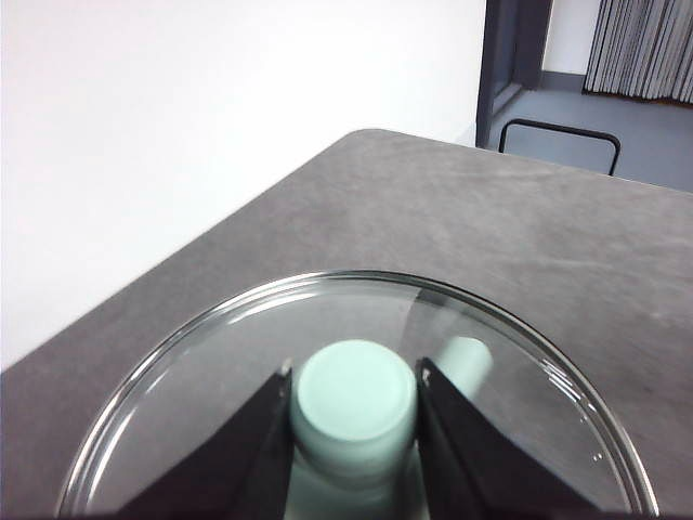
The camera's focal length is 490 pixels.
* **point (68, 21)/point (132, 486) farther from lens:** Point (68, 21)
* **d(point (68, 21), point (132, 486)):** 17.3 inches
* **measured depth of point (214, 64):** 23.0 inches
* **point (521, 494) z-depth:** 2.7 inches
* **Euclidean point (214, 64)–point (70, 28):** 6.8 inches
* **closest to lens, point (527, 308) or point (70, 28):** Point (70, 28)
